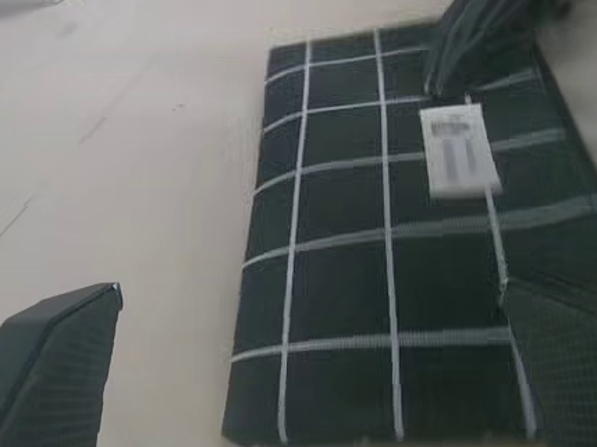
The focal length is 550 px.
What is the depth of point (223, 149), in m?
0.287
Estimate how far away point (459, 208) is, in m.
0.189
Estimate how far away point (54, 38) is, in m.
0.499
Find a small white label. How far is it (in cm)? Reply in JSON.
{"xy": [457, 146], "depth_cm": 20.8}
